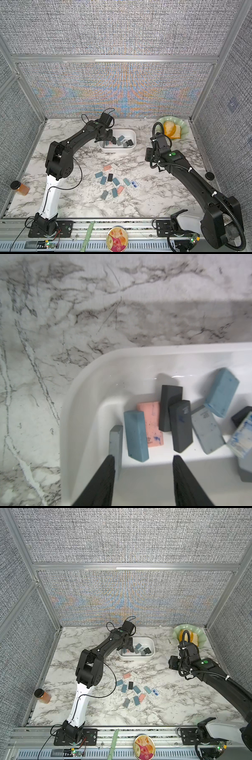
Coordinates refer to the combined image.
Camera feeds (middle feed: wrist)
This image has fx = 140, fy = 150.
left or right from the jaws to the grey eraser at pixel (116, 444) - Left
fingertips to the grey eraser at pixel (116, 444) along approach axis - 3.6 cm
